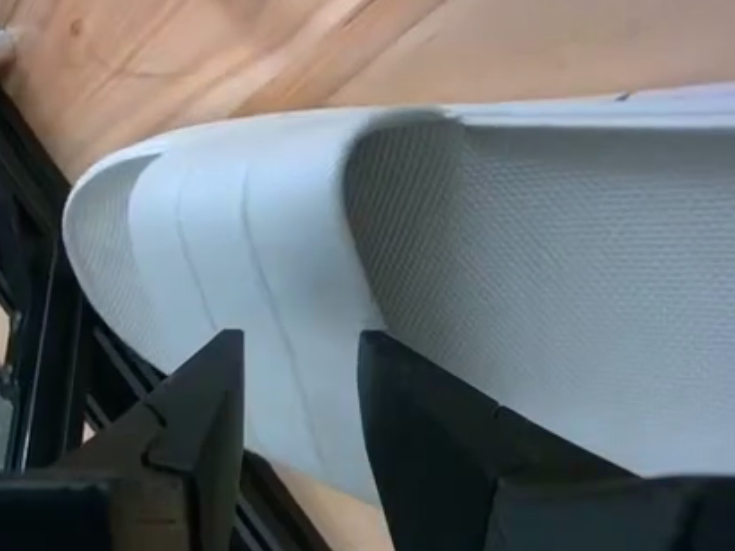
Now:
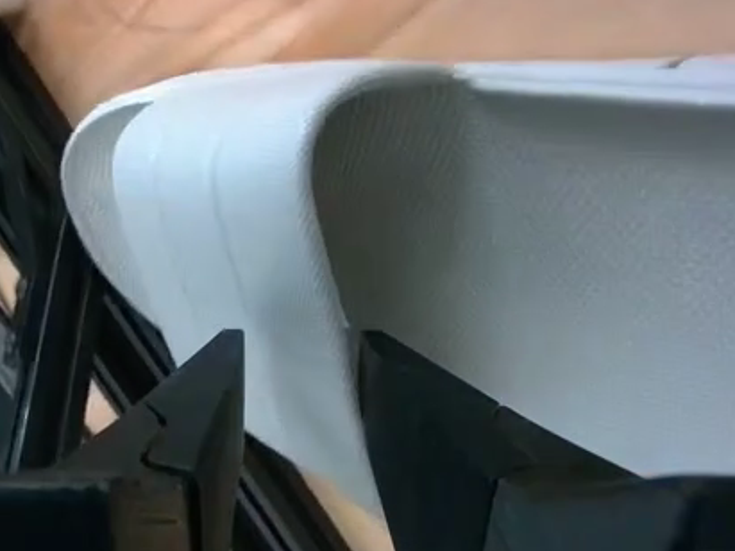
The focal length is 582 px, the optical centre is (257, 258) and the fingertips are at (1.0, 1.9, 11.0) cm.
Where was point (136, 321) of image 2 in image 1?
[126, 351]
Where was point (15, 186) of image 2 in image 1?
[6, 225]
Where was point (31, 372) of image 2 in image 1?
[29, 403]
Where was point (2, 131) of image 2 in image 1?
out of view
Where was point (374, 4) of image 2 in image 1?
[340, 49]
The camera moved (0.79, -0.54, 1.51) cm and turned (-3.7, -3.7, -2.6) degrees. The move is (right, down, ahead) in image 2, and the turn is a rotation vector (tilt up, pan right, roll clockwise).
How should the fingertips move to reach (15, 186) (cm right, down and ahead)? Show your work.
Same point in image 1: (6, 225)
Lens distortion: small
Corrected for the turn = (6, 225) rotated by (3.7, 3.7, 2.6) degrees = (51, 178)
Shift in x = 51 - 15 = 36 px
Pixels from centre = 51 - 257 = -206 px
Depth = (focal length × move right - pixels from centre × move ahead) / shift = (582 × 0.79 - (-206) × 1.51) / 36 = (459.78 - (-311.06)) / 36 = 770.84 / 36 = 21.4 cm
Right of the camera = (x - centre x) × depth / focal length = (15 - 257) × 21.4 / 582 = -8.9 cm
Down from the camera = (y - centre y) × depth / focal length = (186 - 258) × 21.4 / 582 = -2.6 cm
From the fingertips = (right, down, depth) - fingertips = (-8.9, -2.6, 21.4) - (1.0, 1.9, 11.0) = (-9.9, -4.5, 10.4) cm
Between the fingers? no
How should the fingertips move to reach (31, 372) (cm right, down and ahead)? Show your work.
Same point in image 1: (29, 403)
Lens distortion: small
Corrected for the turn = (29, 403) rotated by (3.7, 3.7, 2.6) degrees = (69, 352)
Shift in x = 69 - 31 = 38 px
Pixels from centre = 69 - 257 = -188 px
Depth = (focal length × move right - pixels from centre × move ahead) / shift = (582 × 0.79 - (-188) × 1.51) / 38 = (459.78 - (-283.88)) / 38 = 743.66 / 38 = 19.6 cm
Right of the camera = (x - centre x) × depth / focal length = (31 - 257) × 19.6 / 582 = -7.6 cm
Down from the camera = (y - centre y) × depth / focal length = (372 - 258) × 19.6 / 582 = 3.8 cm
From the fingertips = (right, down, depth) - fingertips = (-7.6, 3.8, 19.6) - (1.0, 1.9, 11.0) = (-8.6, 1.9, 8.6) cm
Between the fingers? no
